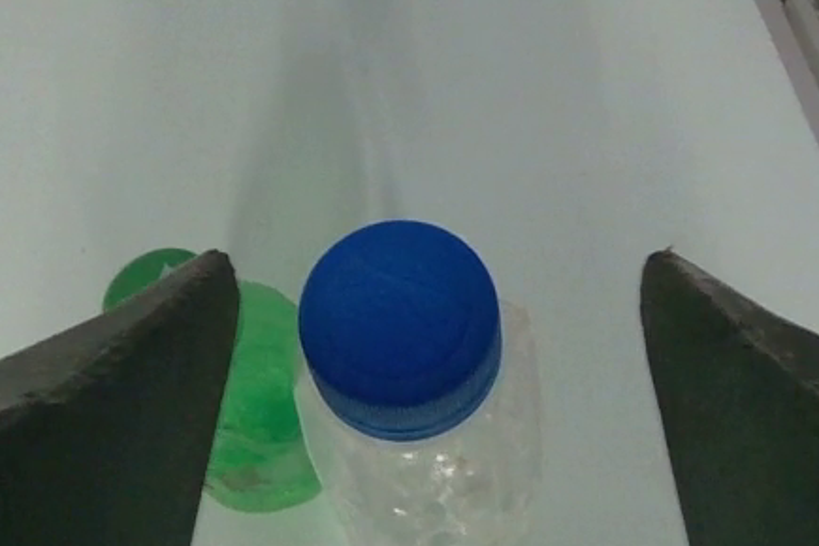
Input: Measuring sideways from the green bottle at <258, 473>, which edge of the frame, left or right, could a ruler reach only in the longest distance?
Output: right
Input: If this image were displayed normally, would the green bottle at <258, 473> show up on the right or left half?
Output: left
